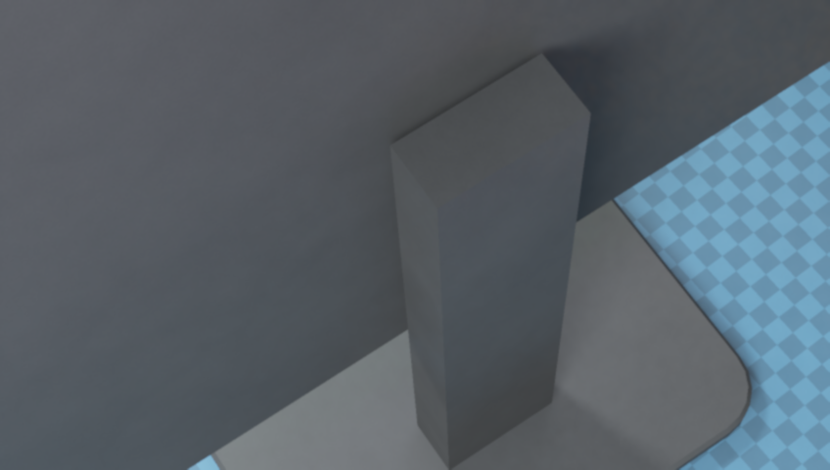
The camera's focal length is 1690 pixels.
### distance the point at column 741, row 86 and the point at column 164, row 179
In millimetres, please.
284

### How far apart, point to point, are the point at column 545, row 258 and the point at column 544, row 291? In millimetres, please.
31

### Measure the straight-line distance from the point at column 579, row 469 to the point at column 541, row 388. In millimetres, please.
44

